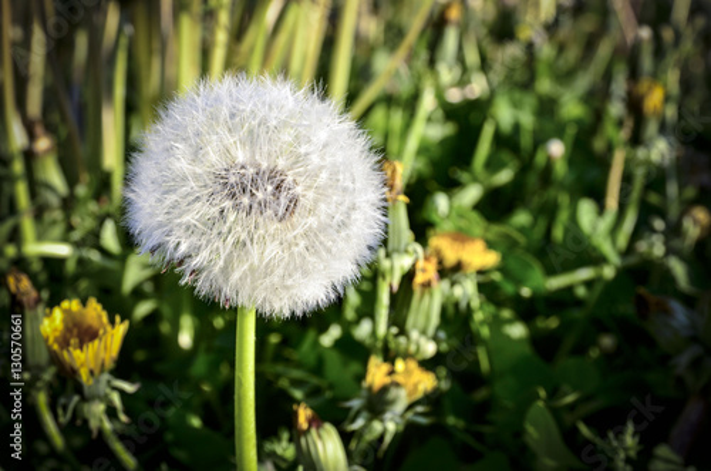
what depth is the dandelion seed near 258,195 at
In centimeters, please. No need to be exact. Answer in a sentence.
Relative to the camera, the dandelion seed near 258,195 sits at a depth of 18 centimeters.

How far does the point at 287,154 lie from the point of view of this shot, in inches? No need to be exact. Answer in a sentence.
Relative to the camera, the point at 287,154 sits at a depth of 7 inches.

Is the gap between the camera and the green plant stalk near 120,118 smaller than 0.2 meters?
No

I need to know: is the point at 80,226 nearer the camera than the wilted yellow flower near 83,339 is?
No

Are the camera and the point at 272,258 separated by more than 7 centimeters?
Yes

